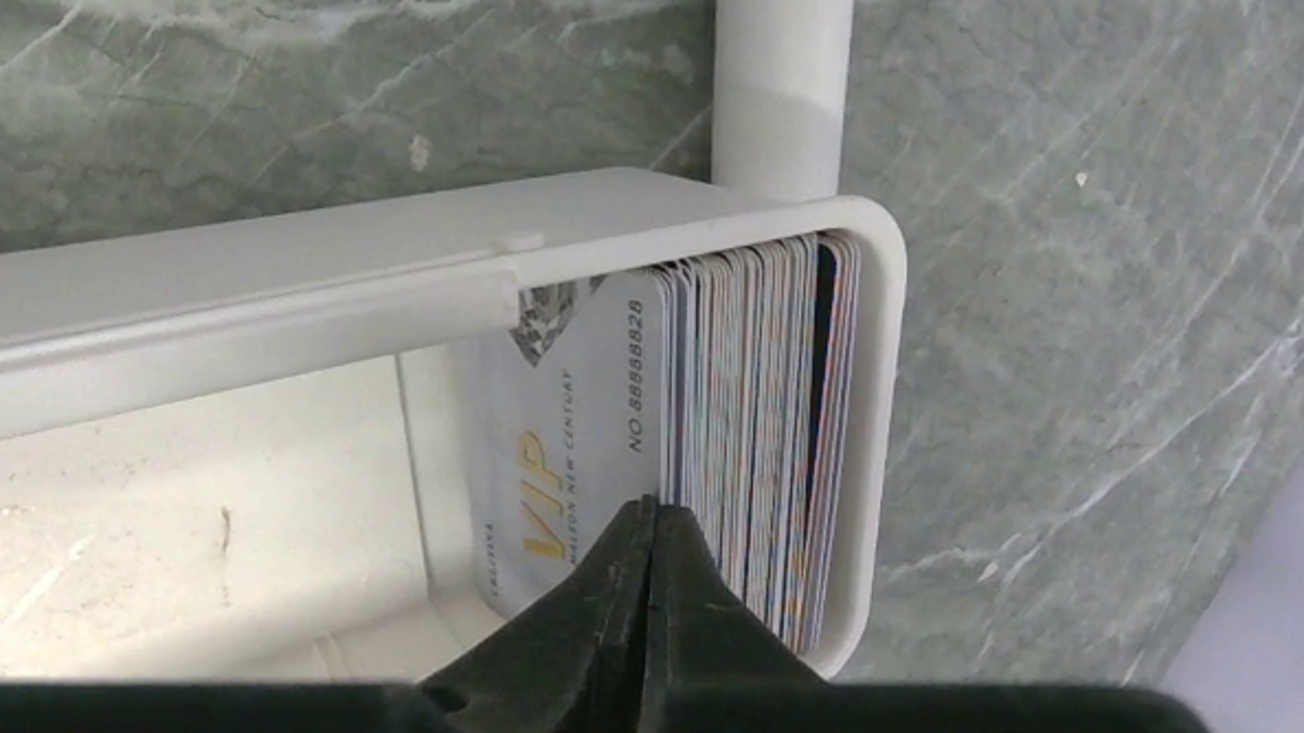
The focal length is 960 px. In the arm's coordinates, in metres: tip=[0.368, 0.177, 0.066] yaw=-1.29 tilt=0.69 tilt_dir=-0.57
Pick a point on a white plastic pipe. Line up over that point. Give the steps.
White plastic pipe: pixel (773, 1)
Where the gripper would land: (609, 479)
Gap right in the image ≈ 0.048 m
Gap up in the image ≈ 0.074 m
Image right, in the arm's axes = (cos(yaw), sin(yaw)) = (cos(-1.29), sin(-1.29)) = (0.277, -0.961)
Image up, in the arm's axes = (-sin(yaw), cos(yaw)) = (0.961, 0.277)
Move = gap right × image right + gap up × image up = 0.048 × (0.277, -0.961) + 0.074 × (0.961, 0.277) = (0.084, -0.026) m
Target = tip + move = (0.368, 0.177) + (0.084, -0.026) = (0.452, 0.151) m
Distance to move = √(0.084² + (-0.026)²) = 0.088 m
Lined up before the move (within 0.02 m)? 0.088 ≥ 0.02, so no
